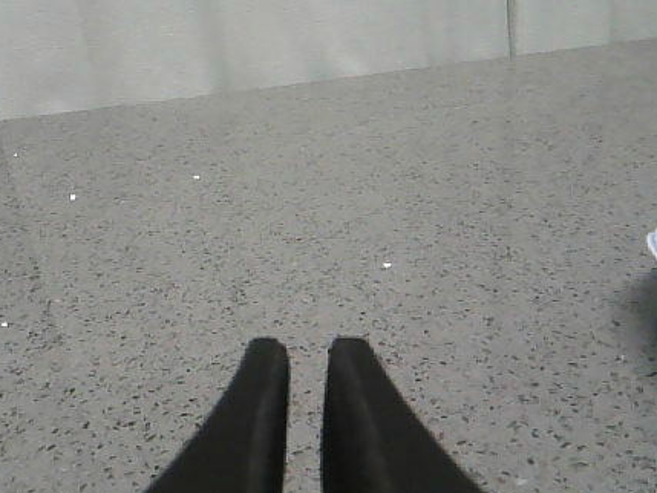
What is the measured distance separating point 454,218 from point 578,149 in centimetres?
11.7

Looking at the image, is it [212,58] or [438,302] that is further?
[212,58]

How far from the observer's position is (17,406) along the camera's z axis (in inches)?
10.86

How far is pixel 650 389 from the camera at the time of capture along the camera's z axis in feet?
0.84

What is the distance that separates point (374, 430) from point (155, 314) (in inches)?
9.76

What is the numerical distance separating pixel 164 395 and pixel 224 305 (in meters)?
0.06

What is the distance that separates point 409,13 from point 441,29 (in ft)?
0.12

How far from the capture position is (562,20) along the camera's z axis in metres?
0.66

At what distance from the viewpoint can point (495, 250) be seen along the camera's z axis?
34.9 centimetres

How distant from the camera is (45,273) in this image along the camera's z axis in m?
0.37

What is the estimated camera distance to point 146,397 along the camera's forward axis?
27.3 centimetres

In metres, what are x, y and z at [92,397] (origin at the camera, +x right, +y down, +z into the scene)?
(-0.085, 0.054, 0.276)

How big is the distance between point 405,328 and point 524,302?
1.99 inches

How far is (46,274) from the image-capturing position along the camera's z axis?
0.36 meters

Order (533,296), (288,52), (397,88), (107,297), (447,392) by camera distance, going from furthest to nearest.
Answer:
(288,52) → (397,88) → (107,297) → (533,296) → (447,392)

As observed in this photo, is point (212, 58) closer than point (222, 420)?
No

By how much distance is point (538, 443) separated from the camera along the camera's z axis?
239 mm

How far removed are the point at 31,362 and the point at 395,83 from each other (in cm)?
40.0

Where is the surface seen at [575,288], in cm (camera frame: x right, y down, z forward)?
(10.0, 1.7, 31.5)

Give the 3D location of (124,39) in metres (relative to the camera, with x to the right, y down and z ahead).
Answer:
(-0.167, -0.170, 0.603)

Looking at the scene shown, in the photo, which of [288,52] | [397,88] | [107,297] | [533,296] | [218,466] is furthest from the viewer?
[288,52]

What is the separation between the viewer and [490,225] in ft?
1.22
